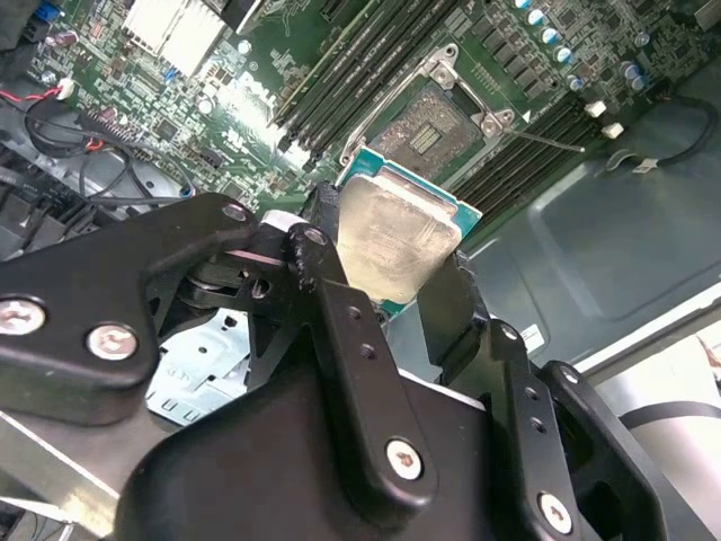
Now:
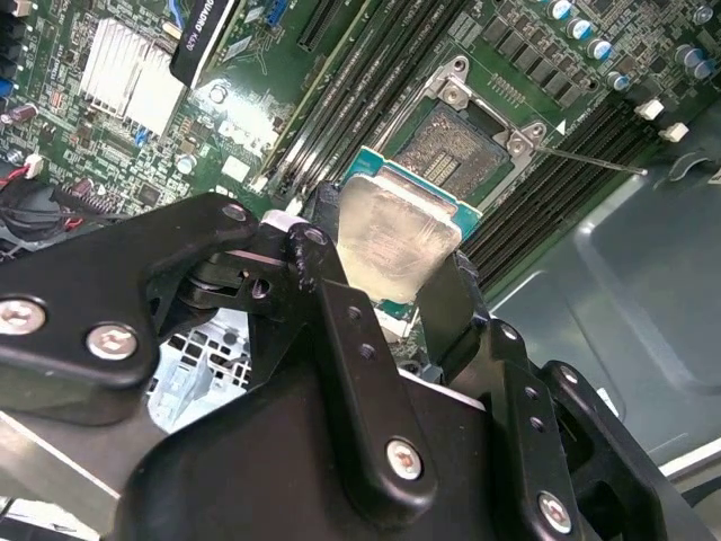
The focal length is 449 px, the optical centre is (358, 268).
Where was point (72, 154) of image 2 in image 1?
[102, 83]
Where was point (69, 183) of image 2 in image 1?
[95, 109]
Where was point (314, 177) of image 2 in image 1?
[317, 132]
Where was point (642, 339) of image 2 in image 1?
[569, 287]
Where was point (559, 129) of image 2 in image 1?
[524, 117]
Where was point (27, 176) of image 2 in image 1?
[58, 97]
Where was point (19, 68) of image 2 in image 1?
out of view
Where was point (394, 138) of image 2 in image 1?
[389, 106]
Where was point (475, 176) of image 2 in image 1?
[453, 149]
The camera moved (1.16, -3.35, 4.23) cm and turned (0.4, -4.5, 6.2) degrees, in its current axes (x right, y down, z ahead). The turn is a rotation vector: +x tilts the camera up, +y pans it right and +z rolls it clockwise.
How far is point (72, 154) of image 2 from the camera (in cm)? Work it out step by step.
In image 1: (102, 83)
Lens distortion: small
Corrected for the turn = (102, 83) rotated by (-0.4, 4.5, -6.2) degrees = (130, 120)
Parallax in x = 130 − 72 = 58 px
Pixels from centre = 130 − 358 = -228 px
Depth = (focal length × move right − pixels from centre × move ahead) / parallax = (449 × 1.16 − (-228) × 4.23) / 58 = (520.84 − (-964.44)) / 58 = 1485.28 / 58 = 25.6 cm
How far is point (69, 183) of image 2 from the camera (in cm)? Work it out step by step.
In image 1: (95, 109)
Lens distortion: small
Corrected for the turn = (95, 109) rotated by (-0.4, 4.5, -6.2) degrees = (126, 145)
Parallax in x = 126 − 69 = 57 px
Pixels from centre = 126 − 358 = -232 px
Depth = (focal length × move right − pixels from centre × move ahead) / parallax = (449 × 1.16 − (-232) × 4.23) / 57 = (520.84 − (-981.36)) / 57 = 1502.2 / 57 = 26.4 cm
